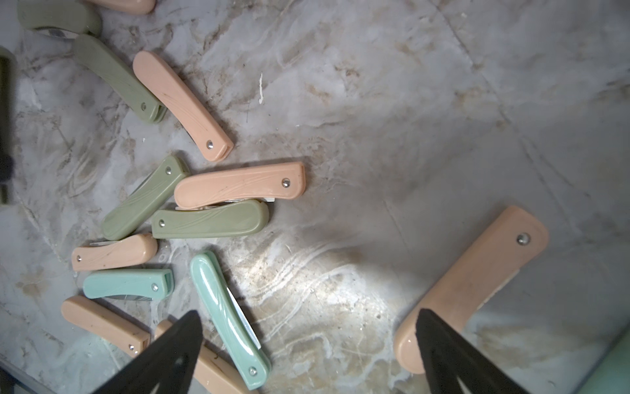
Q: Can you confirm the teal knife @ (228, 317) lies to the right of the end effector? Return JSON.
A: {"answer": false}
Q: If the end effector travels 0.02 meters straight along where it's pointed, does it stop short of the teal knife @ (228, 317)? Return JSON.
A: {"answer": true}
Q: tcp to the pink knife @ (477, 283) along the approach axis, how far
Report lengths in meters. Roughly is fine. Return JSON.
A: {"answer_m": 0.02}
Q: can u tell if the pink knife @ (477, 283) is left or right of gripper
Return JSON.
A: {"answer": "right"}
